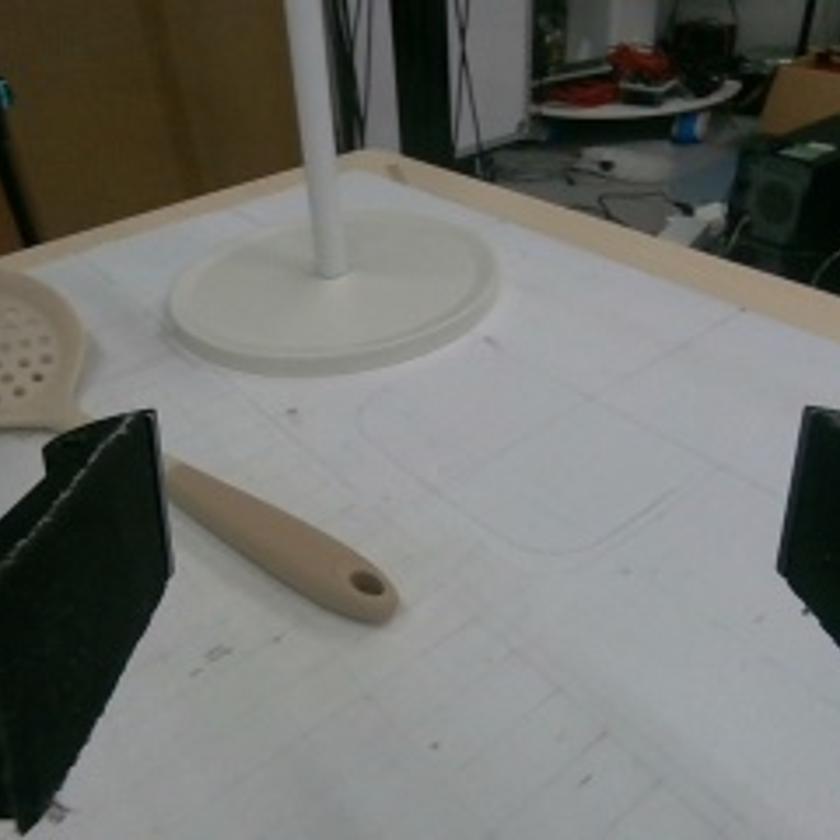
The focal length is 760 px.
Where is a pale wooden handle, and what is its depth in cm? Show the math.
Pixel: (306, 558)
Edges: (263, 564), (291, 515)
Apparent span = √((291 − 263)² + (564 − 515)²) = 56 px
Actual span ≈ 2.1 cm
Depth = focal length × actual span ÷ apparent span = 760 × 2.1 ÷ 56 = 28.5 cm
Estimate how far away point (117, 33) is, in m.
1.52
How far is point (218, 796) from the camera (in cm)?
22.1
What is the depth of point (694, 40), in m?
2.68
